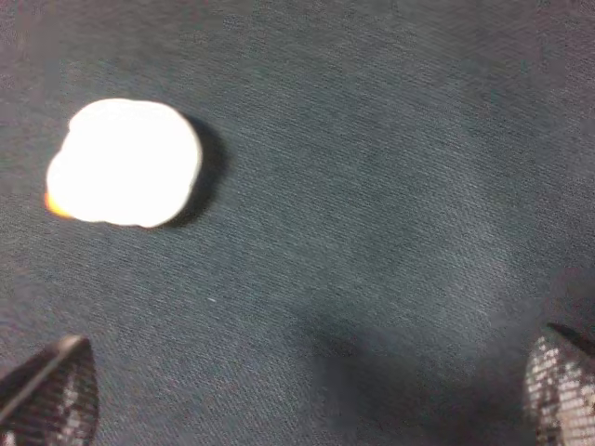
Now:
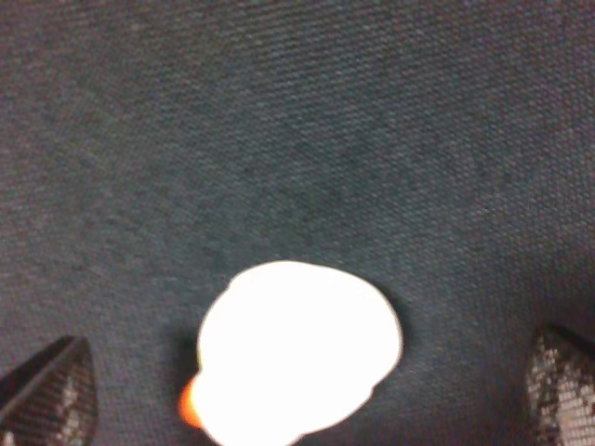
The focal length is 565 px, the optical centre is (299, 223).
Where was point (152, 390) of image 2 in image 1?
[53, 224]
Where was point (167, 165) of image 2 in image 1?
[26, 57]
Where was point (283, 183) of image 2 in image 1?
[108, 56]
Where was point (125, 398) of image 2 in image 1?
[35, 233]
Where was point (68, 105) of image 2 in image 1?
out of view
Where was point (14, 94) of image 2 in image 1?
out of view
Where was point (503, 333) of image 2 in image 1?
[293, 140]
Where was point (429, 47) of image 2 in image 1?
out of view
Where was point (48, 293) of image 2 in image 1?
out of view
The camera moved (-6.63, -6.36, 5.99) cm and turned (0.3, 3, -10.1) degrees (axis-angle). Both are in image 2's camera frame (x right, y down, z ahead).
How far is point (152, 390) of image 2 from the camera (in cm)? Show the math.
In image 1: (53, 224)
Lens distortion: small
Without the rotation = (53, 224) rotated by (-0.3, -3, 10.1) degrees = (21, 180)
Parallax in y = 180 - 390 = -210 px
Pixels from centre = 180 - 223 = -43 px
Depth = (focal length * move down - pixels from centre * move ahead) / parallax = (565 * (-6.36) - (-43) * 5.99) / (-210) = (-3593.4 - (-257.57)) / (-210) = -3335.83 / (-210) = 15.9 cm
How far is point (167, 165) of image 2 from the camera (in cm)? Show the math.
In image 1: (26, 57)
Lens distortion: small
Without the rotation = (26, 57) rotated by (-0.3, -3, 10.1) degrees = (24, 7)
Parallax in y = 7 - 165 = -158 px
Pixels from centre = 7 - 223 = -216 px
Depth = (focal length * move down - pixels from centre * move ahead) / parallax = (565 * (-6.36) - (-216) * 5.99) / (-158) = (-3593.4 - (-1293.84)) / (-158) = -2299.56 / (-158) = 14.6 cm
